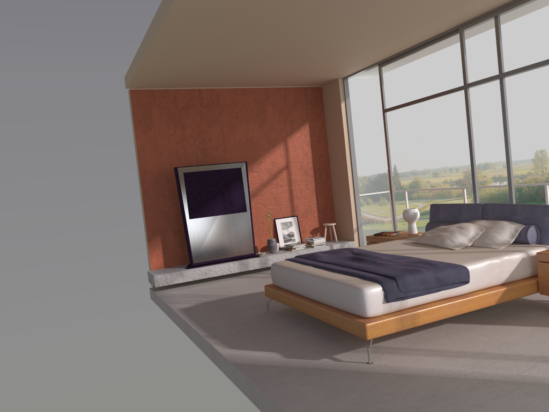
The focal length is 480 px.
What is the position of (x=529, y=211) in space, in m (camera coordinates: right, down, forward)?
(2.62, 0.06, 4.88)

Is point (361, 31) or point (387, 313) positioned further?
point (361, 31)

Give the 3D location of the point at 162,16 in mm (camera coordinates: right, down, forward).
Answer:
(-1117, -1879, 4726)

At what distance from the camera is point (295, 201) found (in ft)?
28.3

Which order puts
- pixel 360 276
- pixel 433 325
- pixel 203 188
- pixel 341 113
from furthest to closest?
1. pixel 341 113
2. pixel 203 188
3. pixel 433 325
4. pixel 360 276

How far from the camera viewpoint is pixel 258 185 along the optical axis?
835 cm

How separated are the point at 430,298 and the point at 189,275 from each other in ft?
13.8

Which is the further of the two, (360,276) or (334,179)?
(334,179)

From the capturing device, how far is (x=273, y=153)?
8.46 meters

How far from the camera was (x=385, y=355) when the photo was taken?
373 centimetres

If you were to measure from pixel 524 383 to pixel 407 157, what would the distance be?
73.1 feet

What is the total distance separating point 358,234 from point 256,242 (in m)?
1.84

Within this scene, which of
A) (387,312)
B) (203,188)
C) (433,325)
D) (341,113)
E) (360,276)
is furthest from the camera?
(341,113)

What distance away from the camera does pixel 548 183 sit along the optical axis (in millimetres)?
5931

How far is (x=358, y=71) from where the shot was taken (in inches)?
312

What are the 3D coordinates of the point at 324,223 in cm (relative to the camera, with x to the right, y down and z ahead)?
(91, 33, 870)

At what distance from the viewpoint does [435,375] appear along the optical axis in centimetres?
328

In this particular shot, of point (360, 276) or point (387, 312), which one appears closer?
point (387, 312)

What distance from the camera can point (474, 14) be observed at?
558 centimetres

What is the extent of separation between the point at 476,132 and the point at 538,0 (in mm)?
19468

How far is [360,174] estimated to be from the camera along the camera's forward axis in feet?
82.3

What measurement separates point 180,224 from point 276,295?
3.18 metres

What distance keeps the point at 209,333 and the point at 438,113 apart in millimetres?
21830
